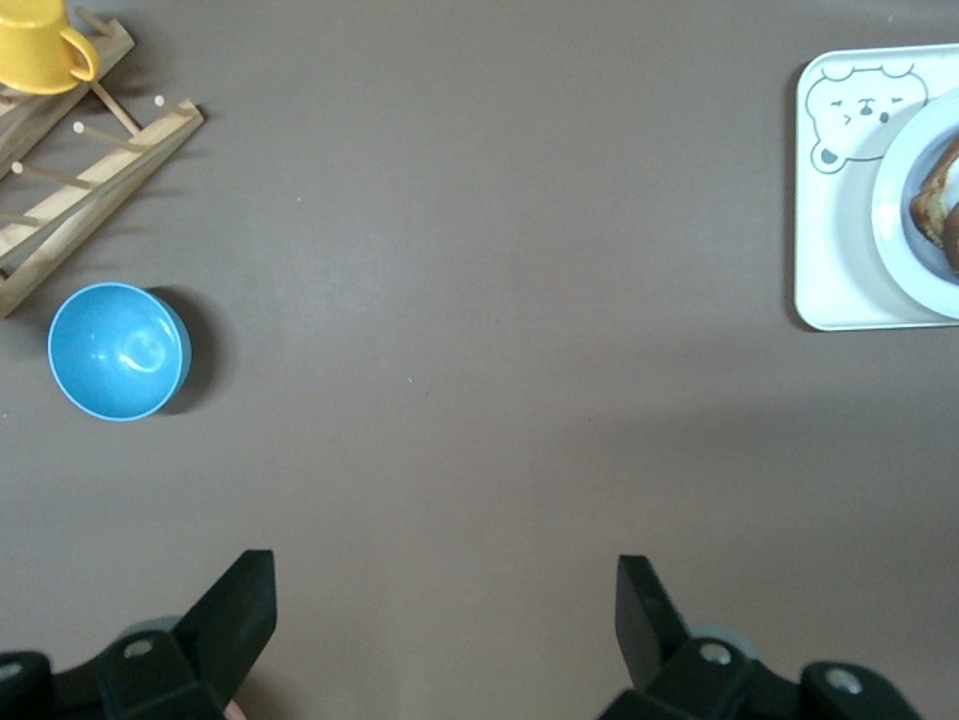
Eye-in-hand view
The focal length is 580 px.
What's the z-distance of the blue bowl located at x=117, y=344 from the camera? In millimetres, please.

603

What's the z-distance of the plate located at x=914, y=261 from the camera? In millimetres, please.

568

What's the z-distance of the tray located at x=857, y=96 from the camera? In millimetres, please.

563

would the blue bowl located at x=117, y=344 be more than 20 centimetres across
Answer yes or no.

No.

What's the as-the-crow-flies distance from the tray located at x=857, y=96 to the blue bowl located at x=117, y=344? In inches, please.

31.0

